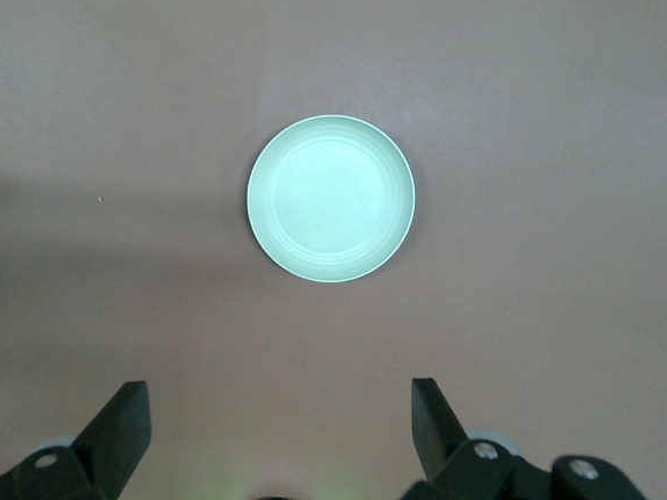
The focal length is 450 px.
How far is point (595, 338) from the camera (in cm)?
66.1
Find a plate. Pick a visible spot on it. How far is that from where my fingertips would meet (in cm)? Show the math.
Where the fingertips would meet: pixel (281, 387), depth ~ 16.4 cm
Plate: pixel (332, 188), depth ~ 60.8 cm
Ahead = object depth - fingertip depth = 60.8 - 16.4 = 44.4 cm
Right of the fingertips ~ 4.0 cm
Down from the fingertips ~ -11.0 cm
Straight-line distance = sqrt(ahead**2 + right**2 + down**2) = sqrt(44.4**2 + 4.0**2 + (-11.0)**2) = 45.9 cm
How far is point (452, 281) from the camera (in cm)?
64.1
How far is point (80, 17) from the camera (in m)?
0.568
